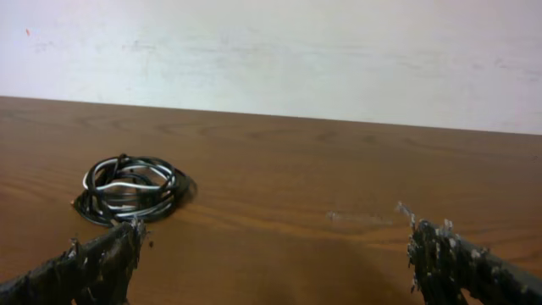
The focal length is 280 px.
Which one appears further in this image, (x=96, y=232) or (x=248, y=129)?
(x=248, y=129)

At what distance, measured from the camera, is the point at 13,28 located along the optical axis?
643mm

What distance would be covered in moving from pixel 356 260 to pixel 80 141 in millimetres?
530

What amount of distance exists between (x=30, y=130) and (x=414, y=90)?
80.0 cm

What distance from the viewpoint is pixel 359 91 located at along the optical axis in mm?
575

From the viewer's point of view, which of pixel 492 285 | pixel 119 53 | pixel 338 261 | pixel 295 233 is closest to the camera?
pixel 492 285

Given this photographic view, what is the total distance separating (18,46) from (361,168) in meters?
0.840

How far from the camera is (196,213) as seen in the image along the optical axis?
360 millimetres

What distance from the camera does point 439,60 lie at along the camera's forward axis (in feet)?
1.708

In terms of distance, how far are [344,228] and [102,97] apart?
0.666 m

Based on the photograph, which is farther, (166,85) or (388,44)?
(166,85)

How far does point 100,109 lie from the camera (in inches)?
26.20

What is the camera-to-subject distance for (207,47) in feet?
1.918

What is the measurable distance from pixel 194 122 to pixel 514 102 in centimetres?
64.9

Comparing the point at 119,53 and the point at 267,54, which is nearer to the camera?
the point at 267,54

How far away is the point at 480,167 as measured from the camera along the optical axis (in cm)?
45.2

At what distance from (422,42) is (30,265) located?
670 mm

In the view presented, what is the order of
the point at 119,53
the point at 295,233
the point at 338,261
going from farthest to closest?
1. the point at 119,53
2. the point at 295,233
3. the point at 338,261

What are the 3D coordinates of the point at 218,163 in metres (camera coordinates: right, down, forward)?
(-0.084, 0.021, 0.463)

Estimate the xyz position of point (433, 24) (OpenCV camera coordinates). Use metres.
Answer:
(0.299, -0.229, 0.494)

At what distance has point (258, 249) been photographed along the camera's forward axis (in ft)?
1.019

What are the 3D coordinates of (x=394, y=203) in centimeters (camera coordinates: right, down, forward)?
(17.3, 7.2, 37.6)

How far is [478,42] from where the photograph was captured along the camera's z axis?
0.495 meters
